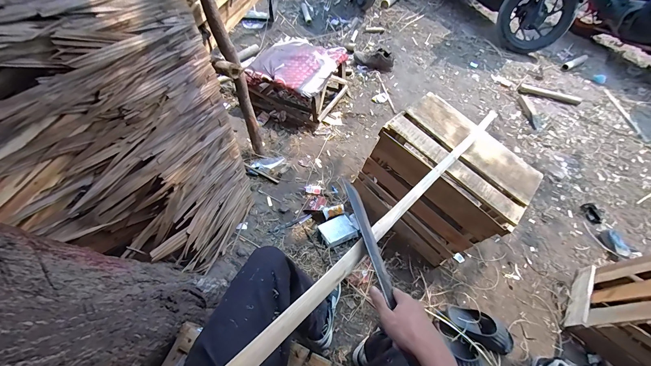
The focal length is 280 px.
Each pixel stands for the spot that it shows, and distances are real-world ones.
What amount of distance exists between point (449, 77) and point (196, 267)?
188.1 centimetres

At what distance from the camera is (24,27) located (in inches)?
22.08

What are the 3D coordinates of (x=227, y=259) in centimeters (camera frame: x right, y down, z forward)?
(-36.1, 28.1, 102.8)

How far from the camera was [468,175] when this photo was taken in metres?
0.908

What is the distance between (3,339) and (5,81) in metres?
0.608

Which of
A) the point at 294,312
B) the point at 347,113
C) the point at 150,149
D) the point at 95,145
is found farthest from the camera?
the point at 347,113

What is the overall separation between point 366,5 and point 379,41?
0.934ft

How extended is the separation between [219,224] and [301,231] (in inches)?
13.82

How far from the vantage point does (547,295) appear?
3.756 ft

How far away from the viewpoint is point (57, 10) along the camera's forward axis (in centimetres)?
59.4

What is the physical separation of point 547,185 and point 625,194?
439 mm

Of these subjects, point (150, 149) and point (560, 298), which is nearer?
point (150, 149)

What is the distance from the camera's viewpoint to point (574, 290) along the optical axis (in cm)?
115.0

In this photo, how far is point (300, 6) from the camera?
2182 mm

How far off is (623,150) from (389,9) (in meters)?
1.808

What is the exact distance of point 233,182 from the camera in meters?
1.070

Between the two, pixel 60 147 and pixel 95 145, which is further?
pixel 95 145

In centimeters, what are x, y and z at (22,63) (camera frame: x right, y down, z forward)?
(-61.6, -24.5, 56.7)

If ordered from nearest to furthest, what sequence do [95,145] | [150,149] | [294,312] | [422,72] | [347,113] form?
[294,312], [95,145], [150,149], [347,113], [422,72]

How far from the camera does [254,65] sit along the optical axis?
1496mm

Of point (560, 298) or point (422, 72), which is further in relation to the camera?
point (422, 72)

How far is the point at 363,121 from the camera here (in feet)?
5.424

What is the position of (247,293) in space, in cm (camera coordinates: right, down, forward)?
(-14.8, 21.0, 52.6)
